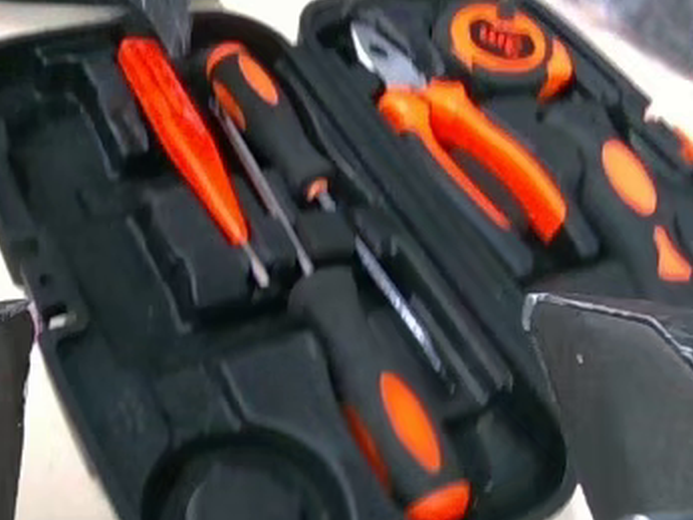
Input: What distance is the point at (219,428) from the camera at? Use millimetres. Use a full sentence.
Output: The z-distance from the camera to the point at (219,428) is 224 mm.
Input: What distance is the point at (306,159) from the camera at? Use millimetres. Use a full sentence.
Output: The z-distance from the camera to the point at (306,159) is 304 mm.
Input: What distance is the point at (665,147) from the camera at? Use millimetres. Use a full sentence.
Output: The z-distance from the camera to the point at (665,147) is 354 mm.
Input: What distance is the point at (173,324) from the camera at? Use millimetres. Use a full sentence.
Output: The z-distance from the camera to the point at (173,324) is 248 mm.
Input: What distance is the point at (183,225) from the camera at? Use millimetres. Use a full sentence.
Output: The z-distance from the camera to the point at (183,225) is 271 mm.
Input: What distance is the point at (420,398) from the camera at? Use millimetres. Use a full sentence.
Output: The z-distance from the camera to the point at (420,398) is 248 mm.
